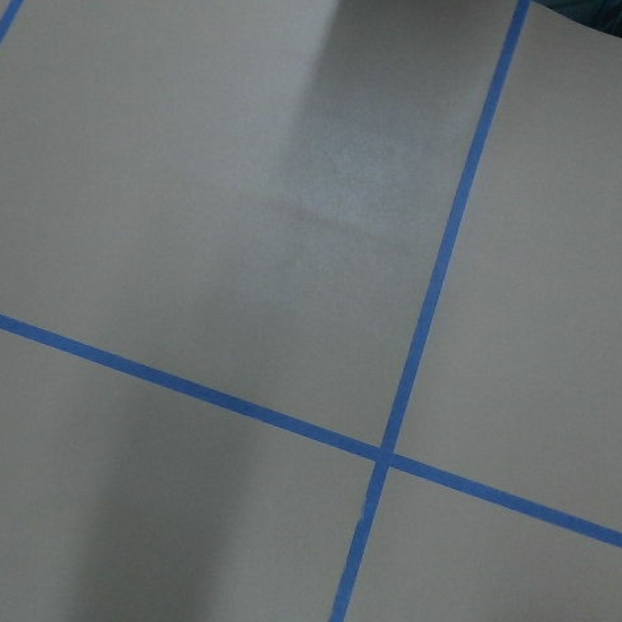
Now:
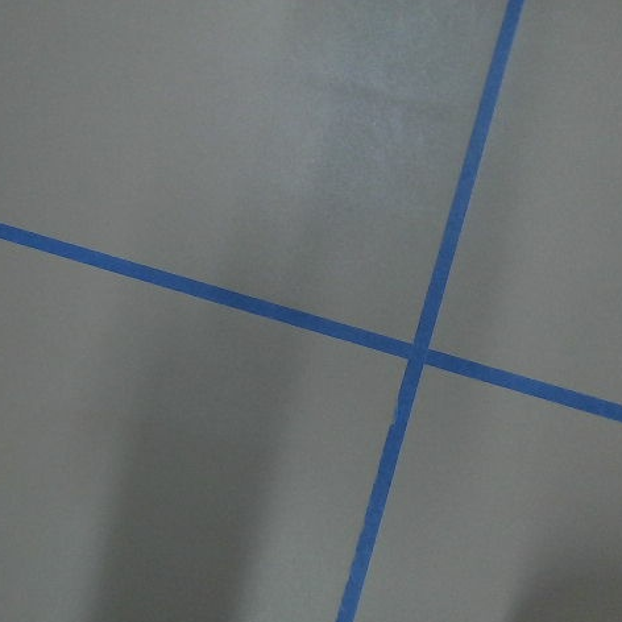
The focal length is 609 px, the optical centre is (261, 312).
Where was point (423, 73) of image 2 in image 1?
[395, 213]
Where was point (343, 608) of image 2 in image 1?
out of view
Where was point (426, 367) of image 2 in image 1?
[391, 469]
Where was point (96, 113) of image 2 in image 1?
[112, 229]
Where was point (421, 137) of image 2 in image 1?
[391, 268]
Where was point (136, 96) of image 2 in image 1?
[148, 216]
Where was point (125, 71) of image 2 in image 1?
[140, 194]
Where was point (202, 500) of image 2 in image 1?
[186, 585]
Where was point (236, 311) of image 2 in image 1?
[226, 411]
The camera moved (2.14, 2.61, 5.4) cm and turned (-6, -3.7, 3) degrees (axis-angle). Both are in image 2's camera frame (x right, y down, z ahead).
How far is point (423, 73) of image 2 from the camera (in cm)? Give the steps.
Match in image 1: (395, 213)
Lens distortion: small
Without the rotation = (395, 213) rotated by (6, 3.7, -3) degrees = (433, 136)
Disparity in y = 136 - 73 = 63 px
Pixels from centre = 136 - 312 = -176 px
Depth = (focal length * move down - pixels from centre * move ahead) / disparity = (609 * 2.61 - (-176) * 5.4) / 63 = (1589.49 - (-950.4)) / 63 = 2539.89 / 63 = 40.3 cm
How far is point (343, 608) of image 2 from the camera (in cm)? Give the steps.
Match in image 1: out of view, so can't triangulate
Estimated depth ≈ 35.7 cm
